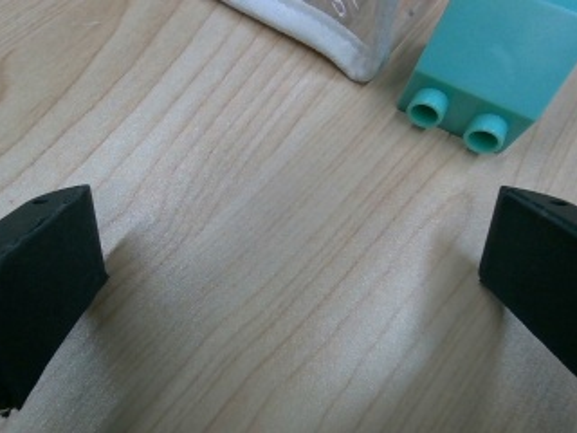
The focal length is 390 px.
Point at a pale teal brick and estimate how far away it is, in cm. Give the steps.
Pixel: (507, 62)
Endpoints: (439, 24), (560, 88)
Size in the image = √((560 - 439)² + (88 - 24)²) = 137 px
Physical size ≈ 3.2 cm
Depth = focal length · physical size / size in the image = 390 · 3.2 / 137 = 9.1 cm
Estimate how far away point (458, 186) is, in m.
0.105
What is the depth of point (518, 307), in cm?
7.6
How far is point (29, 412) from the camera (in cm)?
8.3
